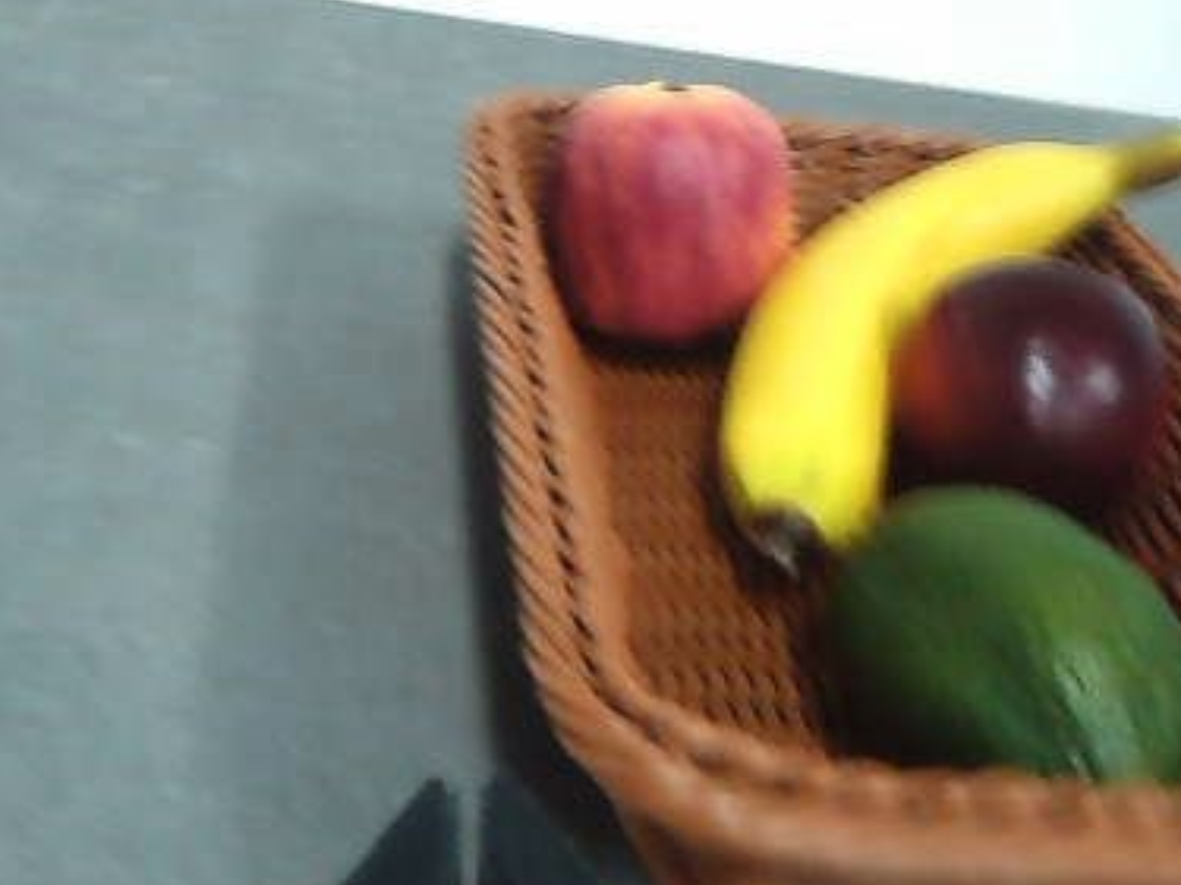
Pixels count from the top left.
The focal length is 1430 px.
Where would you grab the banana, its right or left side, to pull it out toward the nearest side edge of the image?
right
Which side of the avocado, right or left from the camera's view, can a gripper come in from sideways with no risk of bumping the red apple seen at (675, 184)?
right
When swapping the red apple and the avocado, which object travels toward the left of the frame: the avocado or the red apple?
the avocado
If an ultrasonic sensor beside the lens pinged both, which echo would return last: the avocado or the red apple?
the red apple
Reading the photo left to right like a line of English text, do you come to the banana after or before the photo's centre?
after
If y coordinates were measured upward from the bottom edge of the photo, which of the banana or the red apple would have the smaller y?
the banana
